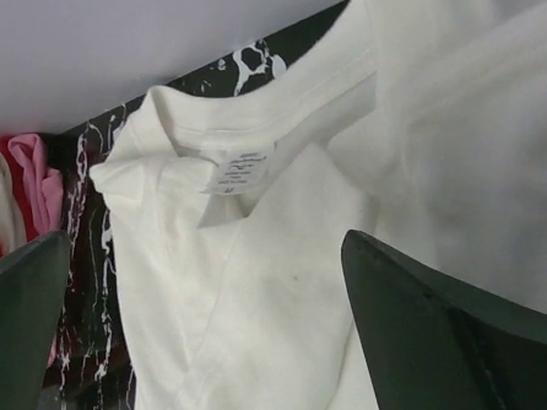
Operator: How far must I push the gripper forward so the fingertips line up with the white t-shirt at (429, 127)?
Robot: 1.0 inches
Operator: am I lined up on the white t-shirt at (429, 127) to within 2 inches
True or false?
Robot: False
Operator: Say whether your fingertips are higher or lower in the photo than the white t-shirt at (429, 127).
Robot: Lower
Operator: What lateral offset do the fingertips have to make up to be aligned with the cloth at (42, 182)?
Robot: Left by 6.2 inches
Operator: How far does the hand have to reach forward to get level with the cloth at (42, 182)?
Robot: 8.4 inches
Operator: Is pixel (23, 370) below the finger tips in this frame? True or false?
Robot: True
